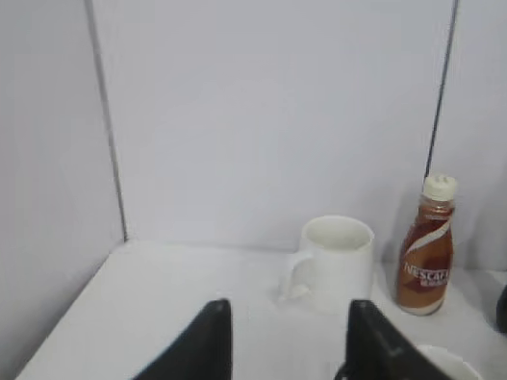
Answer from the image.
Q: From where this photo was taken, how far away is the white mug near x=330, y=273? Answer in mm. No need to be exact.
A: 514 mm
Q: will need to grip the white mug near x=330, y=273, how wide is it
Answer in mm. No need to be exact.
A: 94 mm
